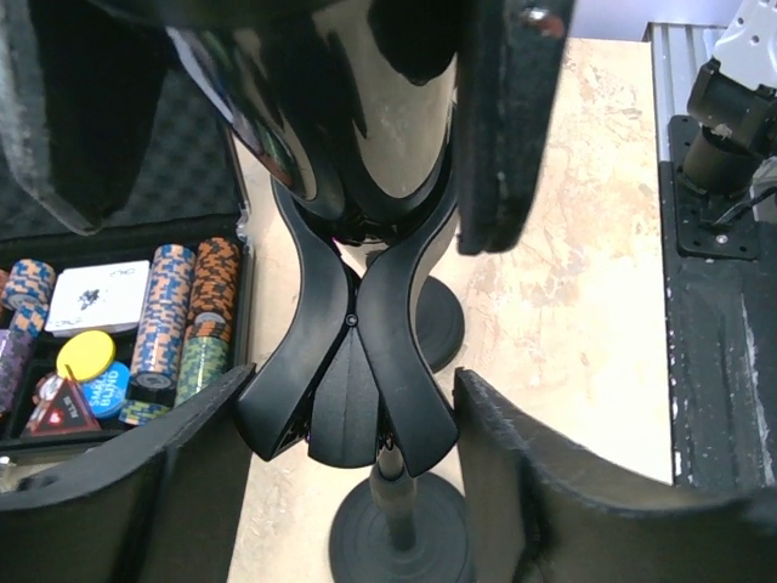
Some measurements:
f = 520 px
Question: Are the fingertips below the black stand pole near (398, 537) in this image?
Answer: No

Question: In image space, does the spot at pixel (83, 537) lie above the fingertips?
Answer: No

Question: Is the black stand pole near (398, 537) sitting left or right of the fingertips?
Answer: Right

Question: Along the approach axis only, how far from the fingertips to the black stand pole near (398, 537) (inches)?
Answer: 1.3 inches

